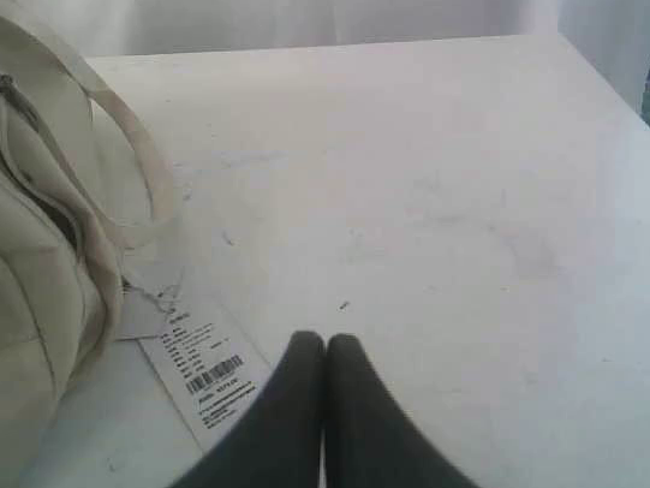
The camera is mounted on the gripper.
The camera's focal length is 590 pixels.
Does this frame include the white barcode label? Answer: Yes.
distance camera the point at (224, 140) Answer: 527 millimeters.
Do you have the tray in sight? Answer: No.
